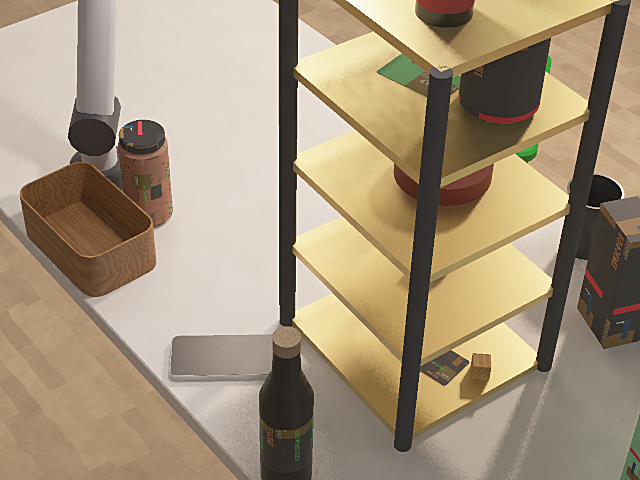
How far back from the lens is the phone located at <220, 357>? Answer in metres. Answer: 1.56
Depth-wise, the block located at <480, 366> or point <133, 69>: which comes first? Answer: block located at <480, 366>
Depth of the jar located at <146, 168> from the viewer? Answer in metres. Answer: 1.68
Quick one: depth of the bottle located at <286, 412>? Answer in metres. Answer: 1.32
